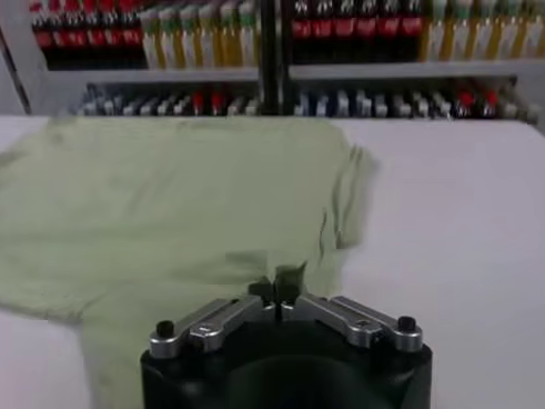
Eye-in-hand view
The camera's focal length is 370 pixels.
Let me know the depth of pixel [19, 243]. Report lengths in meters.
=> 0.385
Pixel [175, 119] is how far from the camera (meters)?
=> 0.685
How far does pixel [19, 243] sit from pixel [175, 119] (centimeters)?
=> 37.2
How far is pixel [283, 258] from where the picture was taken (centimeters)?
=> 35.2
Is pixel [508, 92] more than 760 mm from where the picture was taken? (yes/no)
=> yes
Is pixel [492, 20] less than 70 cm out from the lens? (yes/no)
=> no
